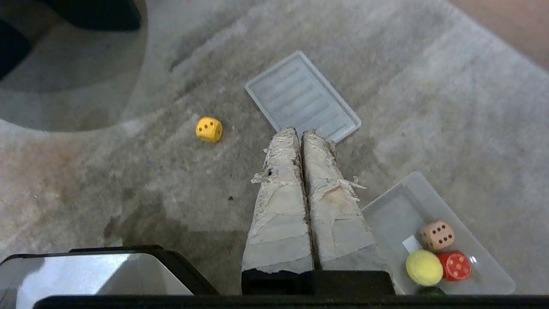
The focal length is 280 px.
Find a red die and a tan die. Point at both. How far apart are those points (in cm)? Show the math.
Red die: pixel (455, 265), depth ≈ 51.7 cm
Tan die: pixel (437, 234), depth ≈ 53.7 cm
Gap across the image ≈ 5.9 cm
Depth gap = 53.7 − 51.7 = 2.0 cm
Total distance = √(gap across the image² + depth gap²) = √(5.9² + 2.0²) = 6.2 cm
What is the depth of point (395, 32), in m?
0.739
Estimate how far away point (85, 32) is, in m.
0.848
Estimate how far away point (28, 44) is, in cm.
83.2
